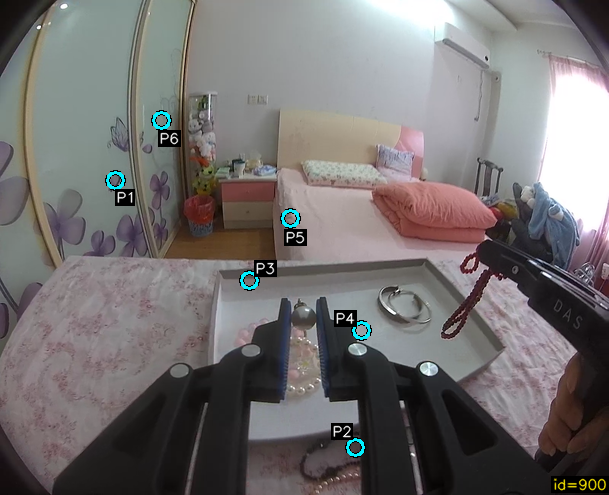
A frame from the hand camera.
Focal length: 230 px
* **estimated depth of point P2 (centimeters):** 14.3
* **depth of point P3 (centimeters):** 29.6
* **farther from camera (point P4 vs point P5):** point P5
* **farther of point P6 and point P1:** point P6
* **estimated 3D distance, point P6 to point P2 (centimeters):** 190.3
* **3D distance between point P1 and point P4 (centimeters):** 131.8
